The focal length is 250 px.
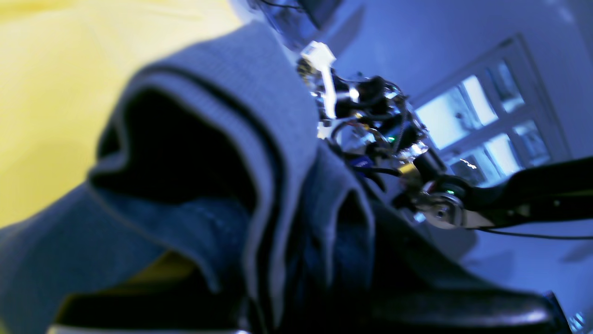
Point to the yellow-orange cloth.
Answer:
[55,69]

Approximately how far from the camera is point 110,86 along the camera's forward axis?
20.7cm

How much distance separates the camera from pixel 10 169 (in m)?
0.136

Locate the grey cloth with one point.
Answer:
[277,153]
